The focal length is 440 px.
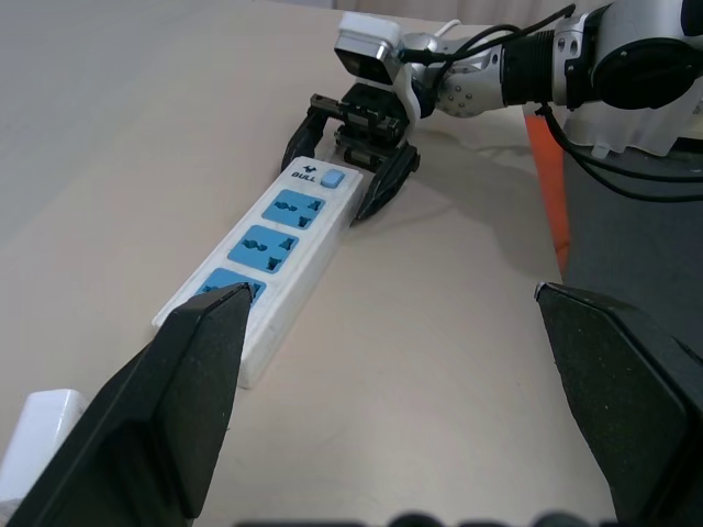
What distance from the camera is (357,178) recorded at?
0.319 metres

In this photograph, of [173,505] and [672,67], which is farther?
[672,67]

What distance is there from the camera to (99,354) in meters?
0.240

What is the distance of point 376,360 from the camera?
0.246m

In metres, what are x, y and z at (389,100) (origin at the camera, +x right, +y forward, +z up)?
(0.029, 0.339, 0.130)

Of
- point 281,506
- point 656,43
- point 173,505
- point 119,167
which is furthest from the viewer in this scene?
point 119,167

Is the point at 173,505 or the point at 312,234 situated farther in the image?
the point at 312,234

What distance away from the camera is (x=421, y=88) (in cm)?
35.5

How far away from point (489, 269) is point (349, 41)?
190mm

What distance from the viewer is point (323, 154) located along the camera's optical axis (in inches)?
15.18

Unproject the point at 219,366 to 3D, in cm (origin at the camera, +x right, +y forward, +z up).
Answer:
(-2.5, 8.1, -1.9)

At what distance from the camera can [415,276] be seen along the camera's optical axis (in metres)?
0.294

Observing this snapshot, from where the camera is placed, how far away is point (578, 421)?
0.285 feet

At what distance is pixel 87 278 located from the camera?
0.921 ft

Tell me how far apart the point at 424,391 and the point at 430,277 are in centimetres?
8.7

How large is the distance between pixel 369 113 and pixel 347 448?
0.242m

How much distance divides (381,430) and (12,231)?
296mm

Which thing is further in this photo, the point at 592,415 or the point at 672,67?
the point at 672,67

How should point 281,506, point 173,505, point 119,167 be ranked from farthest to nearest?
point 119,167
point 281,506
point 173,505

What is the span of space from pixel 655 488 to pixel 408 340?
191 mm

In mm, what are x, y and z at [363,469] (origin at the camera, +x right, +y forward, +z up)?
(5, 204, -97)

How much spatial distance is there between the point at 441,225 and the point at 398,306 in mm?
91

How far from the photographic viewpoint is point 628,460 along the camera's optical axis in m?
0.071
